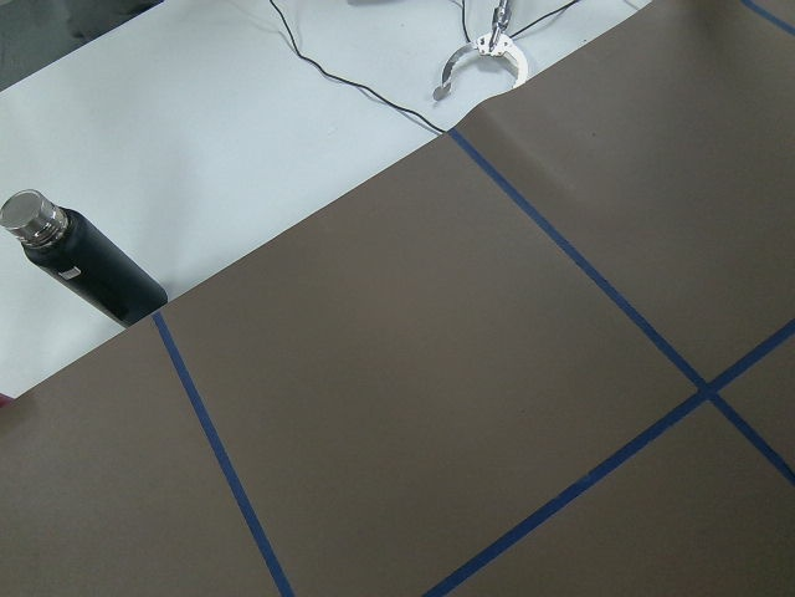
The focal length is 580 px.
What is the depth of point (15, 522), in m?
0.56
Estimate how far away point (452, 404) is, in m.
0.54
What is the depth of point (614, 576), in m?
0.46
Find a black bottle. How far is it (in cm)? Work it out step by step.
Pixel: (87, 254)
Edge pixels: (61, 282), (102, 232)
Apparent size = √((102 - 61)² + (282 - 232)²) = 65 px
Physical size ≈ 6.9 cm
Distance from the camera = focal length · physical size / apparent size = 580 · 6.9 / 65 = 61.6 cm
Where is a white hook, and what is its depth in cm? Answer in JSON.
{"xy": [486, 46], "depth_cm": 86.9}
